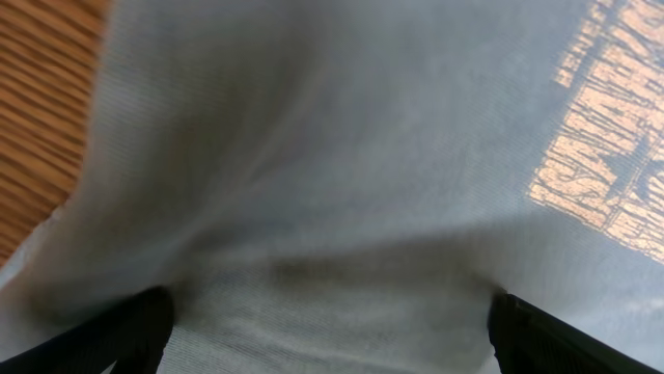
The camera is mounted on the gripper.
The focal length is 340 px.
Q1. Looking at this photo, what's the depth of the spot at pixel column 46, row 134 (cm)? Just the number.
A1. 8.6

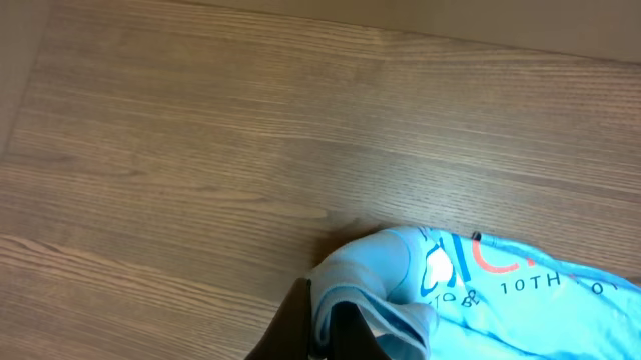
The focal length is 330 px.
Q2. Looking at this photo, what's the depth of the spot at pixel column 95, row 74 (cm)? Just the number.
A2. 46.9

